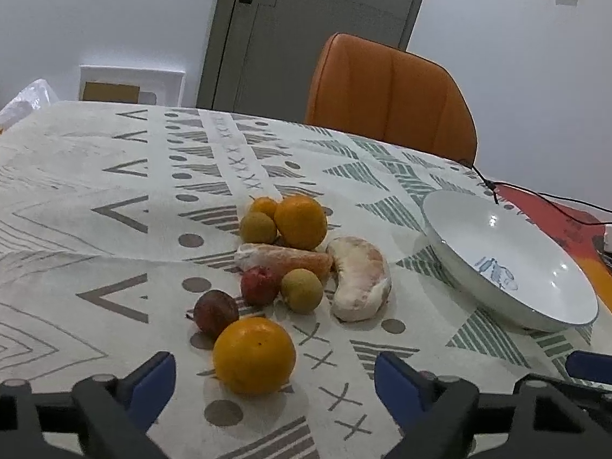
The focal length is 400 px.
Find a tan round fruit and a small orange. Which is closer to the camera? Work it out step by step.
Tan round fruit: at (300, 286), depth ≈ 24.5 cm
Small orange: at (252, 354), depth ≈ 18.1 cm
Compare the depths: 18.1 < 24.5
Closer to the camera: small orange
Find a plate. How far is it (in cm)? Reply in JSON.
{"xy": [490, 249], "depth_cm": 39.1}
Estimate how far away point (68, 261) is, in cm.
23.3
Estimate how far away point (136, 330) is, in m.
0.21
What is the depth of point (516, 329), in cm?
29.6
